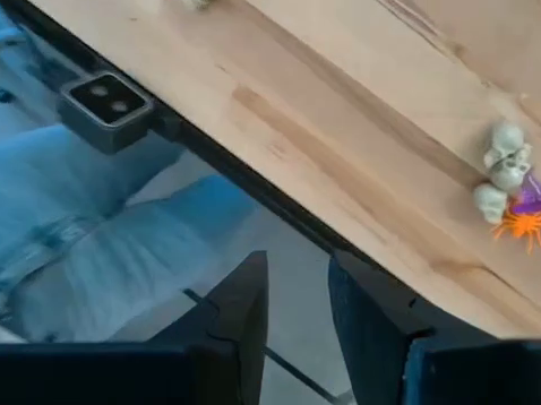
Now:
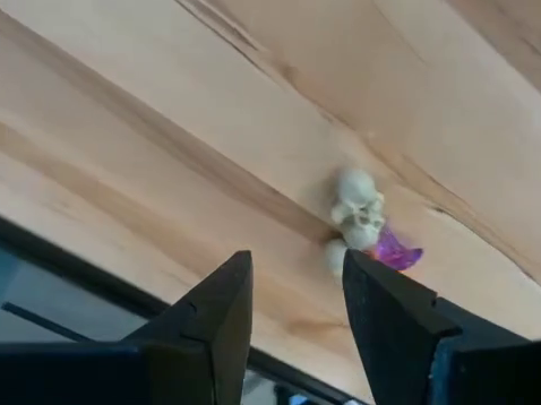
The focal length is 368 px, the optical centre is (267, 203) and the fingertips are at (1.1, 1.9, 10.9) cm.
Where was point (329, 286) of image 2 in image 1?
[475, 227]
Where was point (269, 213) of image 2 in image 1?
[430, 160]
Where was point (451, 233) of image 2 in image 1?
out of view
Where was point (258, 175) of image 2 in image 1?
[426, 130]
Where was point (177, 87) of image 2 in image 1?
[373, 63]
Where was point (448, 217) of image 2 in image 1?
out of view
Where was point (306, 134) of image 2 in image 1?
[468, 96]
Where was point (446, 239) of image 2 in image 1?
out of view
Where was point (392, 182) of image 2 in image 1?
[539, 136]
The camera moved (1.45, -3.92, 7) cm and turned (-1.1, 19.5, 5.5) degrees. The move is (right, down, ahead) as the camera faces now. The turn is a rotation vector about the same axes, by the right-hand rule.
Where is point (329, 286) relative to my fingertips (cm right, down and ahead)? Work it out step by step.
Same point in image 1: (475, 227)
Lens distortion: small
Without the rotation = (475, 227) rotated by (1.1, -19.5, -5.5) degrees = (333, 205)
Shift in y = 205 - 286 = -81 px
Pixels from centre = 205 - 203 = 2 px
Depth = (focal length * move down - pixels from centre * move ahead) / shift = (368 * (-3.92) - 2 * 7) / (-81) = (-1442.56 - 14) / (-81) = -1456.56 / (-81) = 18.0 cm
Right of the camera = (x - centre x) * depth / focal length = (329 - 267) * 18.0 / 368 = 3.0 cm
Down from the camera = (y - centre y) * depth / focal length = (286 - 203) * 18.0 / 368 = 4.1 cm
Offset = (right, down, depth) - fingertips = (3.0, 4.1, 18.0) - (1.1, 1.9, 10.9) = (1.9, 2.2, 7.1) cm
Would closing now pinch that exact spot? no
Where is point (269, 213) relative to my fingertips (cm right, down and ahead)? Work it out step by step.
Same point in image 1: (430, 160)
Lens distortion: small
Without the rotation = (430, 160) rotated by (1.1, -19.5, -5.5) degrees = (291, 148)
Shift in y = 148 - 213 = -65 px
Pixels from centre = 148 - 203 = -55 px
Depth = (focal length * move down - pixels from centre * move ahead) / shift = (368 * (-3.92) - (-55) * 7) / (-65) = (-1442.56 - (-385)) / (-65) = -1057.56 / (-65) = 16.3 cm
Right of the camera = (x - centre x) * depth / focal length = (269 - 267) * 16.3 / 368 = 0.1 cm
Down from the camera = (y - centre y) * depth / focal length = (213 - 203) * 16.3 / 368 = 0.4 cm
Offset = (right, down, depth) - fingertips = (0.1, 0.4, 16.3) - (1.1, 1.9, 10.9) = (-1.0, -1.5, 5.4) cm
Would closing now pinch that exact spot? no
